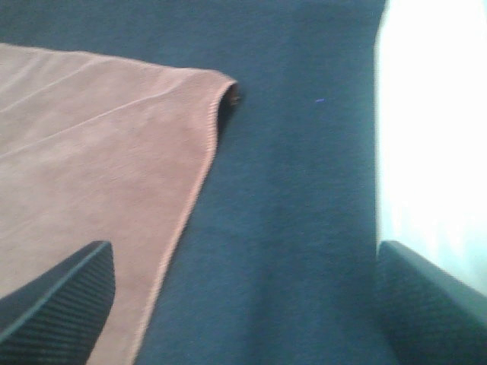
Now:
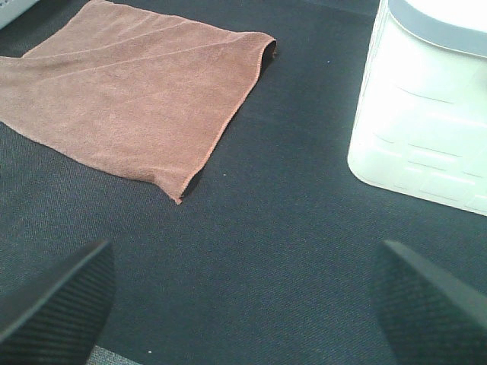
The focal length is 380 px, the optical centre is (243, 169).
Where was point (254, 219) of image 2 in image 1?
out of view
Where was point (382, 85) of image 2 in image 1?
out of view
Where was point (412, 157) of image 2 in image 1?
out of view
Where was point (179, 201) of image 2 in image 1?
out of view
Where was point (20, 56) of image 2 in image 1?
out of view
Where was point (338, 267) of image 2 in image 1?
out of view
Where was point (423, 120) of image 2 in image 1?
out of view
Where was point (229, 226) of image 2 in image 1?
out of view
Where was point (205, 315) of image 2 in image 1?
out of view
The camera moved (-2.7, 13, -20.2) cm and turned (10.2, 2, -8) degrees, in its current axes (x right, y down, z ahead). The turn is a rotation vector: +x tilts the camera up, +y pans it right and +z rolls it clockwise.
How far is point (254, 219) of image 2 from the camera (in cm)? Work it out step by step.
Same point in image 1: out of view, so can't triangulate
Depth by eye: about 38.2 cm
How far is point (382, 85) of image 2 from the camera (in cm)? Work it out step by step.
Same point in image 1: out of view, so can't triangulate
Depth by eye: about 31.3 cm
